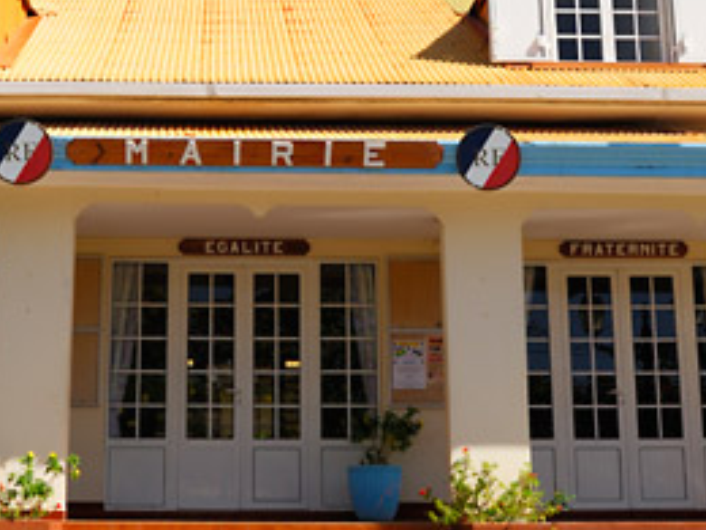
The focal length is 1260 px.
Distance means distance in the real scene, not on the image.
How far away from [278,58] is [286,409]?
379cm

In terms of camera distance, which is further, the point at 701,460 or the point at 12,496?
the point at 701,460

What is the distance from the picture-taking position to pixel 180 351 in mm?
13594

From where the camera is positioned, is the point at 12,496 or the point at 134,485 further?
the point at 134,485

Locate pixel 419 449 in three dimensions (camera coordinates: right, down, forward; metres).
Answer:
(0.69, 1.96, 13.85)

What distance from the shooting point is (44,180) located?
1122 cm

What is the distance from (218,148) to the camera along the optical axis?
10.9 meters

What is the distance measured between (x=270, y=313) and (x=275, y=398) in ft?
2.98

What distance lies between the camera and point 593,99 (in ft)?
41.4

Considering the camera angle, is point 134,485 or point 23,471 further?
point 134,485

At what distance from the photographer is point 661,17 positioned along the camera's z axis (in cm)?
1393

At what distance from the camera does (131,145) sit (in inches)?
426

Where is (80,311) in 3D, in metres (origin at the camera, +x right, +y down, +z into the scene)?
(-2.98, 0.50, 13.60)

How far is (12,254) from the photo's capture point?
11.4m

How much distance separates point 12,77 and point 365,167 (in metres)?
3.98

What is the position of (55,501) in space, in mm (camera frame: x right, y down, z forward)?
(-2631, 2072, 11136)

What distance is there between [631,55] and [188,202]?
17.8ft

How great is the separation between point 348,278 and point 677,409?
3.80 metres

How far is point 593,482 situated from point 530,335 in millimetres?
1656

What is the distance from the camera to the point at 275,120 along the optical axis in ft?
41.6

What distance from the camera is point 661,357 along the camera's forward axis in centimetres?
1423
